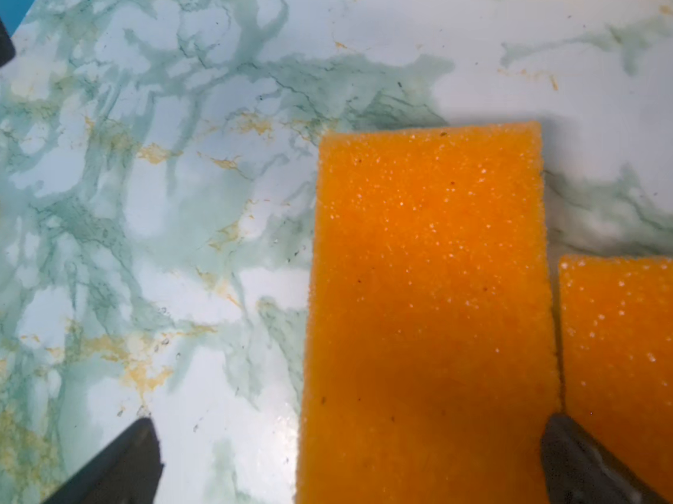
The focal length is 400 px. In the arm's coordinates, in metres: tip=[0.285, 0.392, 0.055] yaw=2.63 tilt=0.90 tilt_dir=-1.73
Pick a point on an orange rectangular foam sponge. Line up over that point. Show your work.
Orange rectangular foam sponge: at (430, 373)
Where the gripper would land: (367, 431)
Gap right in the image ≈ 0.019 m
Gap up in the image ≈ 0.014 m
Image right, in the arm's axes = (cos(yaw), sin(yaw)) = (cos(2.63), sin(2.63)) = (-0.872, 0.490)
Image up, in the arm's axes = (-sin(yaw), cos(yaw)) = (-0.490, -0.872)
Move = gap right · image right + gap up · image up = 0.019 · (-0.872, 0.490) + 0.014 · (-0.490, -0.872) = (-0.023, -0.003) m
New position = tip + move = (0.285, 0.392) + (-0.023, -0.003) = (0.262, 0.389) m
Distance to move = √((-0.023)² + (-0.003)²) = 0.023 m
Lined up before moving (within 0.02 m)? 0.023 ≥ 0.02, so no
